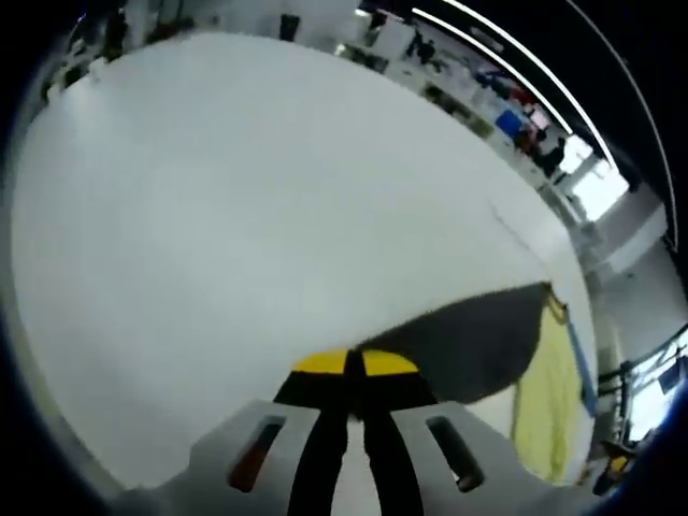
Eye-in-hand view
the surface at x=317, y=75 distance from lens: 456 millimeters
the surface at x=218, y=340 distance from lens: 124 millimeters
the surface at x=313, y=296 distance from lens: 168 millimeters
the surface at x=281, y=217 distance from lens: 193 millimeters
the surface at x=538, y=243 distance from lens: 444 millimeters
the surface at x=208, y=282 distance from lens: 140 millimeters
